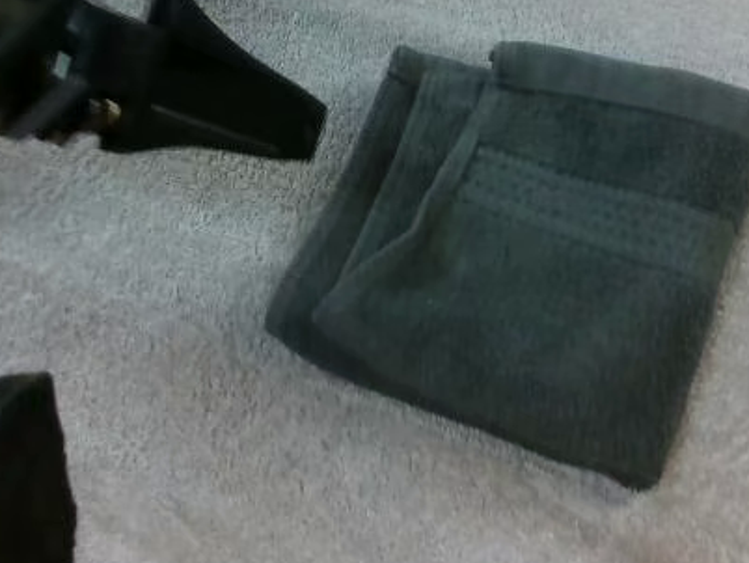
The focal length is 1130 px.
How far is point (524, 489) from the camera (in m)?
0.401
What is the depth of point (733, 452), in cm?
39.2
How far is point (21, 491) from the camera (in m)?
0.091
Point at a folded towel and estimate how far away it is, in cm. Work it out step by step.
Pixel: (541, 258)
Edges: (347, 165), (717, 299)
Size in pixels = sqrt((717 - 347)^2 + (299 - 165)^2) = 394 px
Actual size: about 16.1 cm
Depth = focal length * actual size / size in pixels = 1130 * 16.1 / 394 = 46.2 cm
